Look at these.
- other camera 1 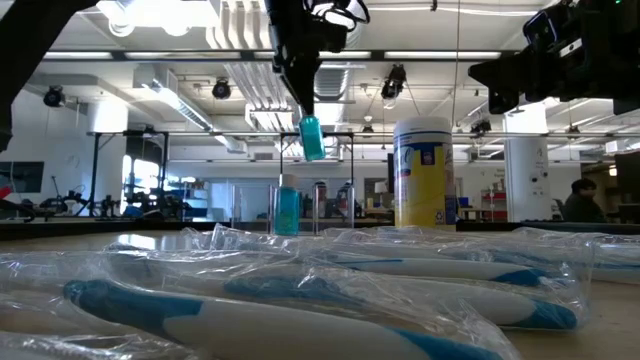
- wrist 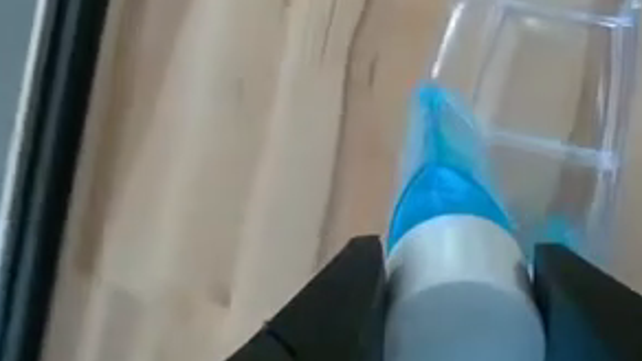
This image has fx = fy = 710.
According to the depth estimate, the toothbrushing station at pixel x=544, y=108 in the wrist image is 285 mm from the camera.
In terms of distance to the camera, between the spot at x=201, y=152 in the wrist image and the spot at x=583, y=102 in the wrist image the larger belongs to the spot at x=201, y=152 in the wrist image.
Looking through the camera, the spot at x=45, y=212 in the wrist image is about 363 mm away.
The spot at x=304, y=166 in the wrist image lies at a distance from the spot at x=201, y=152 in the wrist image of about 53 mm.
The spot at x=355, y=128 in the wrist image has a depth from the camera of 315 mm.
